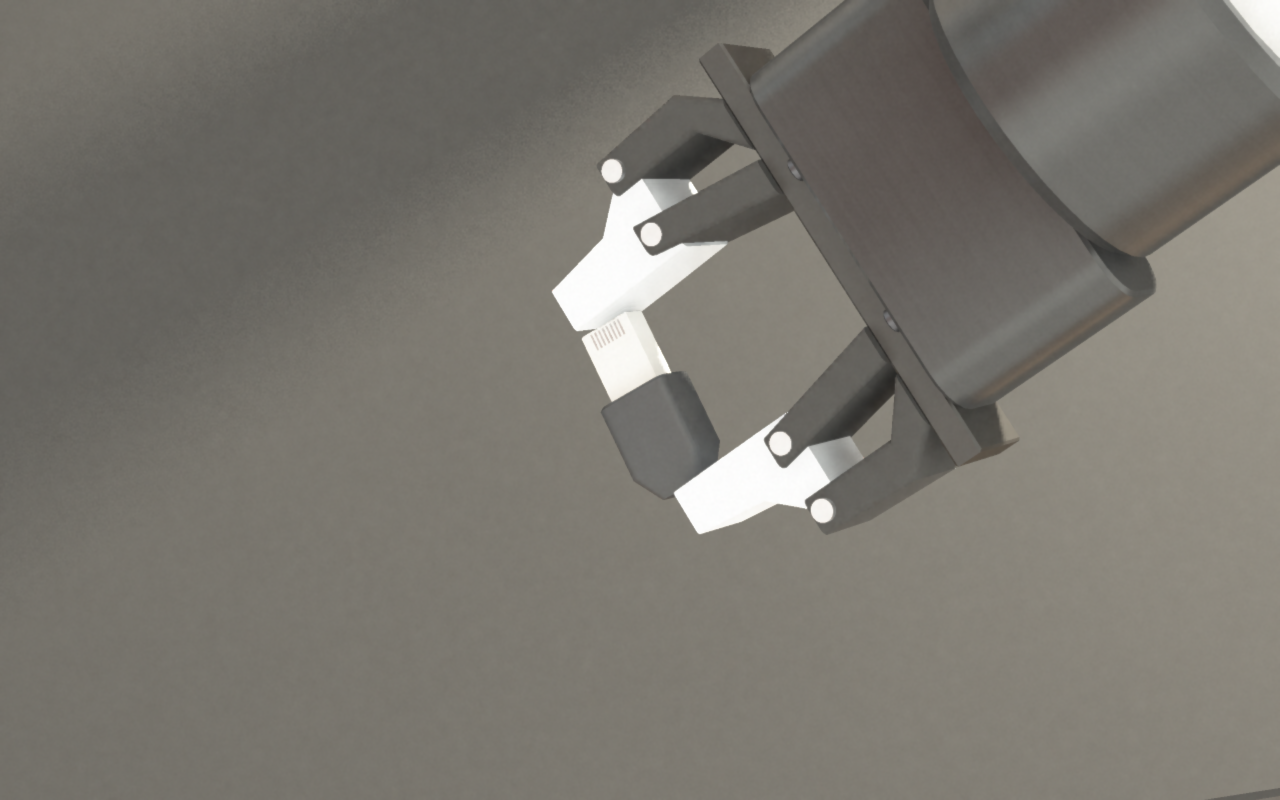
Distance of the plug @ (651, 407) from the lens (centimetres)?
44.9 cm
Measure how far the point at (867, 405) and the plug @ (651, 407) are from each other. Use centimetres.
4.4 cm
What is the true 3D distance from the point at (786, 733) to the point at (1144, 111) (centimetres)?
28.2 cm
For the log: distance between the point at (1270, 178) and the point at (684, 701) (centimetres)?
23.2 cm
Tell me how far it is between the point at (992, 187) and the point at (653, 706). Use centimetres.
25.5 cm
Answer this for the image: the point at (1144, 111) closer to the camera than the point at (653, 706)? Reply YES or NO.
YES
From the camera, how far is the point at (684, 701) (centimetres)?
61.9 cm
